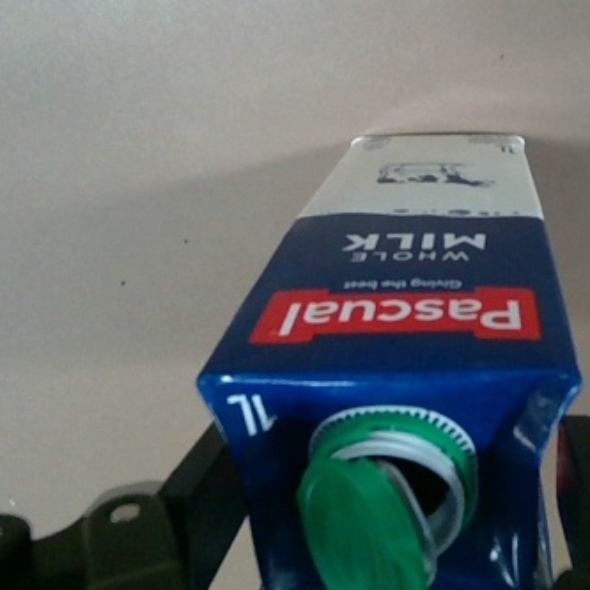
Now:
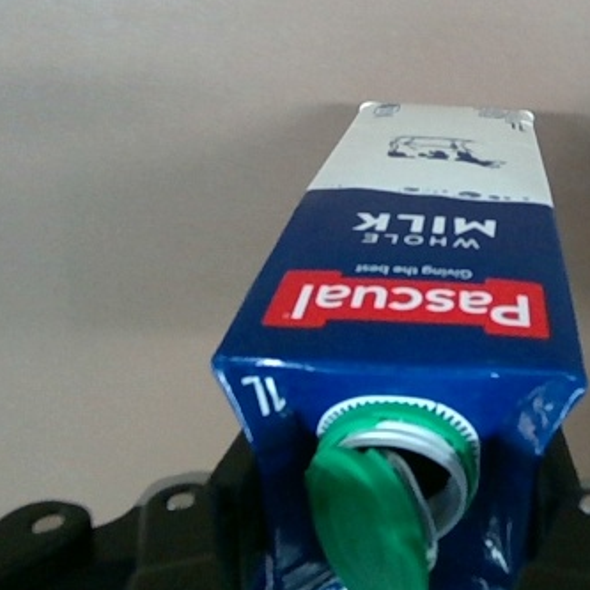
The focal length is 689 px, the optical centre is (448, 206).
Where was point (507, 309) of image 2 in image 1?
moved
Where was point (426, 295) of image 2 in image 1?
moved
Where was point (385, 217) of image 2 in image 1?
moved
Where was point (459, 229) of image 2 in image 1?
moved
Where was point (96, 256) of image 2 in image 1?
hidden
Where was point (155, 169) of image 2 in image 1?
out of view
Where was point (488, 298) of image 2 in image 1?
moved
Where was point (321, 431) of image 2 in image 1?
moved
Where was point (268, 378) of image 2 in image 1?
moved
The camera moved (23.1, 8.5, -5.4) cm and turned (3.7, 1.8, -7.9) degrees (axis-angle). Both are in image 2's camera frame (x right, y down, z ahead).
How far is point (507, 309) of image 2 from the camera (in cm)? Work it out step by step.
In image 1: it moved, so can't triangulate
Estimated depth ≈ 14.0 cm
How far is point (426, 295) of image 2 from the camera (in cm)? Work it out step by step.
In image 1: it moved, so can't triangulate
Estimated depth ≈ 14.3 cm
